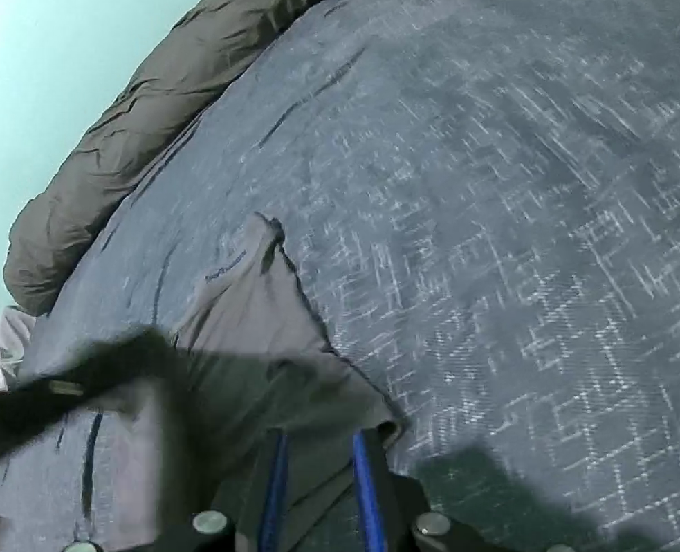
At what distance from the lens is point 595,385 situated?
0.109 meters

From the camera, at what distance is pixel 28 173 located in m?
1.091

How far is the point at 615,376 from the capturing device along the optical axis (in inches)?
4.15

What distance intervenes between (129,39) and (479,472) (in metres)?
1.218

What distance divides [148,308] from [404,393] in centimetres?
35.5

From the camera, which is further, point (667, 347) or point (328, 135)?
point (328, 135)

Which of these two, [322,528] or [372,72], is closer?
[322,528]

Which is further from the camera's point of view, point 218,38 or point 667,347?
point 218,38

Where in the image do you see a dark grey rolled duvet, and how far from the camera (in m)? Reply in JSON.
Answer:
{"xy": [217, 54], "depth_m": 0.721}

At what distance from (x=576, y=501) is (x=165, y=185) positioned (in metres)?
0.741

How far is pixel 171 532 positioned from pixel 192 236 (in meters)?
0.411

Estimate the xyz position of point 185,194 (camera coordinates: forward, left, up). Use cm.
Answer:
(56.6, 21.7, 12.1)

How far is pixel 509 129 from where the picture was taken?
195 millimetres

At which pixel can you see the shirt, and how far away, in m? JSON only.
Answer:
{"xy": [252, 303], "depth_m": 0.280}

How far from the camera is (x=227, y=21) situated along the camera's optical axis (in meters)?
0.691

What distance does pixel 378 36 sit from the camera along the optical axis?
1.285 ft

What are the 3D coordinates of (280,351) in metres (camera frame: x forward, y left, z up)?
(0.233, 0.034, -0.042)

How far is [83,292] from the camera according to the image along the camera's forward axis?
0.757 metres

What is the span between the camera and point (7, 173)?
3.511 ft
